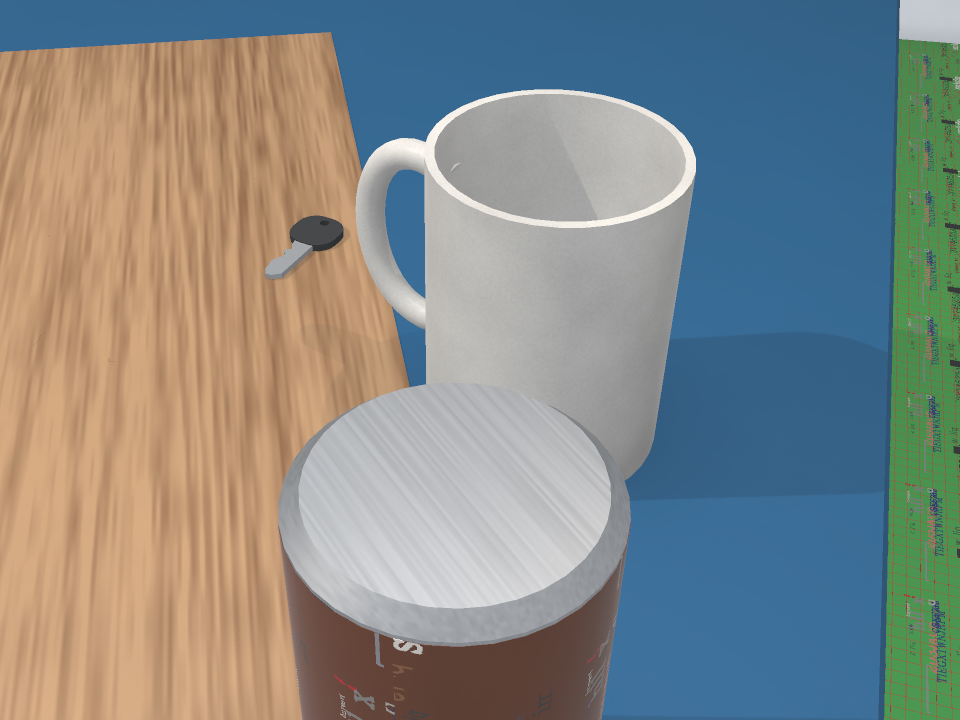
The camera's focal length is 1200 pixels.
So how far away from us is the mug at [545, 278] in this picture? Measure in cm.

Looking through the camera, the mug at [545, 278] is about 33.2 cm away.

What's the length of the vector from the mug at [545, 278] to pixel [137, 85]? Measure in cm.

The Euclidean distance from the mug at [545, 278] to pixel [137, 85] measures 34.9 cm.

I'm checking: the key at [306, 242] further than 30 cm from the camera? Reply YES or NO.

YES

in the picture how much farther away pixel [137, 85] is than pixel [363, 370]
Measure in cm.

Pixel [137, 85] sits deeper in the scene than pixel [363, 370], by 16.5 cm.

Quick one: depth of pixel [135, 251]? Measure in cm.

The distance between the camera and pixel [135, 251] comes out to 49.1 cm.

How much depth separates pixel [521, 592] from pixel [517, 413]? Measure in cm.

Along the optical axis, pixel [517, 413] lies beyond pixel [521, 592] by 3.5 cm.

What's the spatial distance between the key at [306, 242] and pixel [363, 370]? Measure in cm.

In the real scene, the key at [306, 242] and pixel [363, 370] are separated by 8.2 cm, point to point.

